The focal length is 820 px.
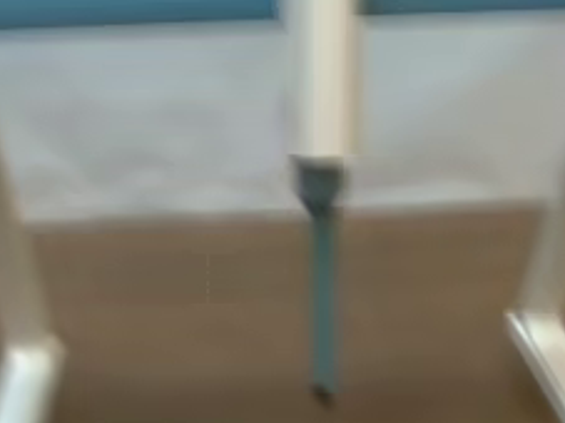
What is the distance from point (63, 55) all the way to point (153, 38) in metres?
0.06

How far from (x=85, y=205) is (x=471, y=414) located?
33.3cm

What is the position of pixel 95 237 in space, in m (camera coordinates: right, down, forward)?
(-0.137, 0.020, 0.594)

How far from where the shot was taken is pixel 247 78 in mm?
589

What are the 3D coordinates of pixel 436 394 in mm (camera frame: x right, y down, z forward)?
(82, 97, 429)

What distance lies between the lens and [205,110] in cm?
59.4

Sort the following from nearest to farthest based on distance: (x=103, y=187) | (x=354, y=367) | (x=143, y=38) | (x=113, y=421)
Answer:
(x=113, y=421), (x=354, y=367), (x=143, y=38), (x=103, y=187)

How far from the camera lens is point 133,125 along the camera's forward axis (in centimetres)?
59.4

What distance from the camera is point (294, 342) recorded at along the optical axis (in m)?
0.47

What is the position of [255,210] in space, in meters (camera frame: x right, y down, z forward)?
(-0.021, 0.000, 0.627)

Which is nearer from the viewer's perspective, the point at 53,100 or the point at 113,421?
the point at 113,421

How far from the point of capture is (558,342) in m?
0.44

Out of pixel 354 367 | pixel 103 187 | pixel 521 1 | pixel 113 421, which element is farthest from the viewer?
pixel 103 187

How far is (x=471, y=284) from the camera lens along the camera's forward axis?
530mm

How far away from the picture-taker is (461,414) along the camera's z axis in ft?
1.36

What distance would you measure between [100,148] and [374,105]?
202 millimetres

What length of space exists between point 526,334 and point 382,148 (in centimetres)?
21.2

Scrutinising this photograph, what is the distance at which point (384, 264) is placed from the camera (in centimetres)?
55.5

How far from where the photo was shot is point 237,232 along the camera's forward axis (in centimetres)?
60.0

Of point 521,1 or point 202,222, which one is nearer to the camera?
point 521,1

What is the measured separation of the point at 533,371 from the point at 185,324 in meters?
0.20

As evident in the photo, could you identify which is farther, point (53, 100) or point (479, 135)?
point (479, 135)

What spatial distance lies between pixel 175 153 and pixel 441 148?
199mm
